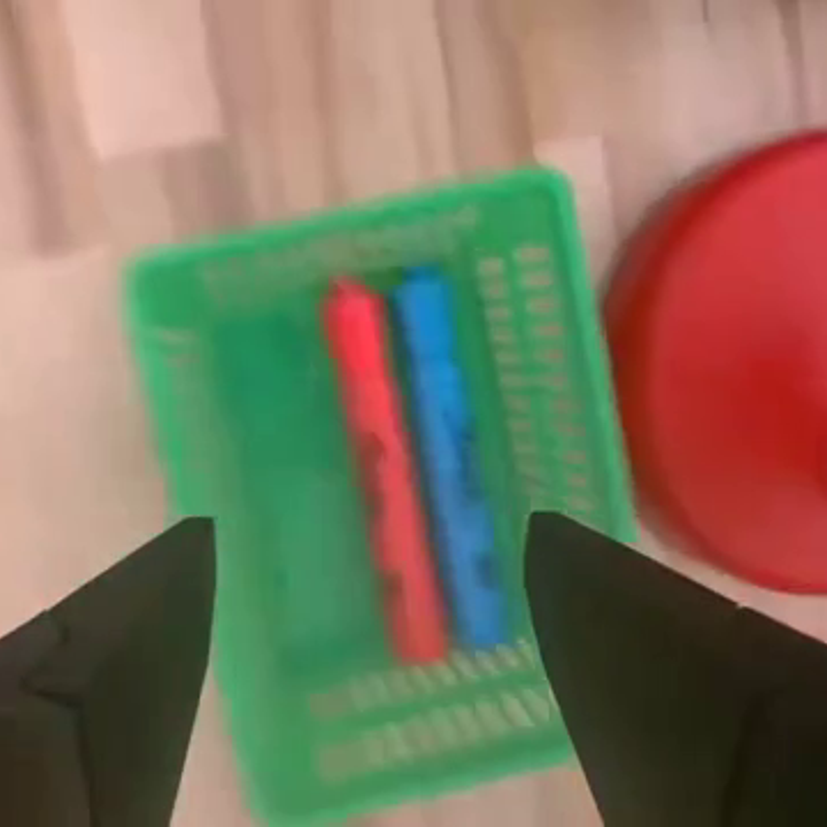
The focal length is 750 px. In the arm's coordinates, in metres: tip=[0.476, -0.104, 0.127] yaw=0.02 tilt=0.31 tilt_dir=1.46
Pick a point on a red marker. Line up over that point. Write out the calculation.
Red marker: at (366, 460)
Going straight down, the gripper lands at: (320, 454)
Gap right in the image ≈ 0.014 m
Gap up in the image ≈ 0.000 m
Image right, in the arm's axes = (cos(yaw), sin(yaw)) = (cos(0.02), sin(0.02)) = (1.000, 0.020)
Image up, in the arm's axes = (-sin(yaw), cos(yaw)) = (-0.020, 1.000)
Move = gap right · image right + gap up · image up = 0.014 · (1.000, 0.020) + 0.000 · (-0.020, 1.000) = (0.014, 0.000) m
Target = tip + move = (0.476, -0.104) + (0.014, 0.000) = (0.490, -0.104) m
Distance to move = √(0.014² + 0.000²) = 0.014 m
Already lined up (within 0.02 m)? 0.014 < 0.02, so yes
